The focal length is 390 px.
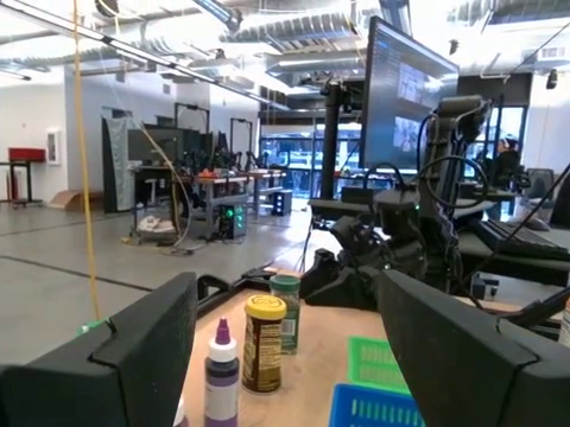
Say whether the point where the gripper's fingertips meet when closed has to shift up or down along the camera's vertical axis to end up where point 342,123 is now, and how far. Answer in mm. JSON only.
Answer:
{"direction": "up", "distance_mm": 328}

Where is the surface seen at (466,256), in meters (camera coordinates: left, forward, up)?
(-0.455, 1.014, -0.110)

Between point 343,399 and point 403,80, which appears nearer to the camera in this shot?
point 343,399

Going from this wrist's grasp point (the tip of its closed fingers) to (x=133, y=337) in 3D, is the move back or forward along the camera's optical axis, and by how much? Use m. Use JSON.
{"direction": "back", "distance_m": 0.045}

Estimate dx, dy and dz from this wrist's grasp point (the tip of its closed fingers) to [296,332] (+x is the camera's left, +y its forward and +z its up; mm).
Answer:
(-15, 448, -152)

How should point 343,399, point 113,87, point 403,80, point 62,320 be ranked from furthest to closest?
1. point 113,87
2. point 62,320
3. point 403,80
4. point 343,399

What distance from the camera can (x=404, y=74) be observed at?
1.189 m

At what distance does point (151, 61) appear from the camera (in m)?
5.448

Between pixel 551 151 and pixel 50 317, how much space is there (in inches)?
240.06

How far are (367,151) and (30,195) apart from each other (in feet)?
21.160

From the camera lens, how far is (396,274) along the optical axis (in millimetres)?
105

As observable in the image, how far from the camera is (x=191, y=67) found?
18.607 ft

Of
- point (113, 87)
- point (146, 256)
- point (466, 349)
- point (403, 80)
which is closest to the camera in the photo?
point (466, 349)

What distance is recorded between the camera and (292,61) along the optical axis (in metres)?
5.499

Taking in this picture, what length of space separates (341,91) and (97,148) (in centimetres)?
547.5

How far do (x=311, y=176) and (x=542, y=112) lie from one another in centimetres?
312.8

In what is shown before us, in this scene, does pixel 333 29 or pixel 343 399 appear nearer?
pixel 343 399

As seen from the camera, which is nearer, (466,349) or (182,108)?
(466,349)

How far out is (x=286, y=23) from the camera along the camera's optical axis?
4435mm

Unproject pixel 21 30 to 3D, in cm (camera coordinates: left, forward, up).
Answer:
(352.8, 483.4, 246.7)

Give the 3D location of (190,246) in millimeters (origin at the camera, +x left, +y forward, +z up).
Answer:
(1149, 4570, -394)

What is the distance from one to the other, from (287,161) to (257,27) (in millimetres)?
1896

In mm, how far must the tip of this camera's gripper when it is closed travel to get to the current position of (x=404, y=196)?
505

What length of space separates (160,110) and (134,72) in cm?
67.6

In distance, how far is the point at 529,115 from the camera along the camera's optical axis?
538.5cm

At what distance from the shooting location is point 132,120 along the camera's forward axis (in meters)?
5.455

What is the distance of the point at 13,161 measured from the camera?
5.714 metres
